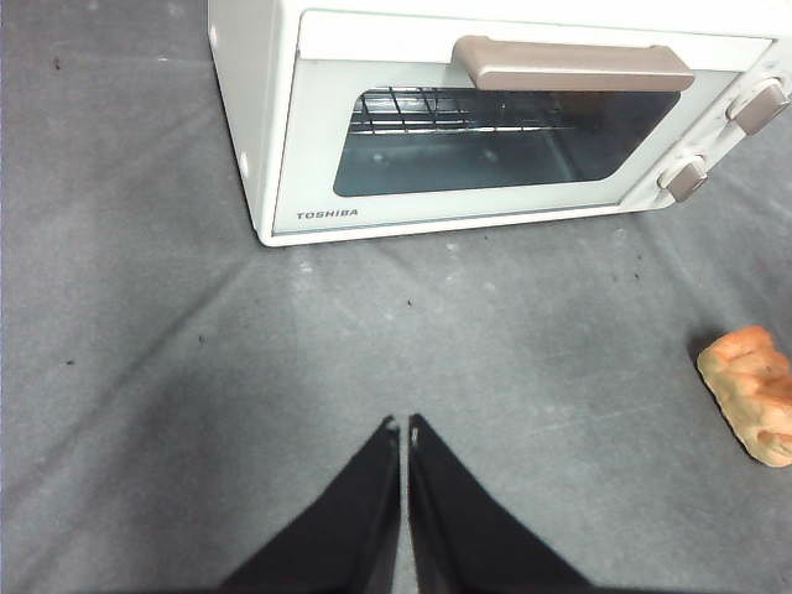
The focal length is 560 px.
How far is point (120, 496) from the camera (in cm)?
29.6
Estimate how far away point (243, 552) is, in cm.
29.9
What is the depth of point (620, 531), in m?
0.368
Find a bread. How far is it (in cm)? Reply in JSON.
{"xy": [744, 370], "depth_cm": 42.3}
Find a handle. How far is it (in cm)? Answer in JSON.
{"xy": [496, 64], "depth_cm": 25.9}
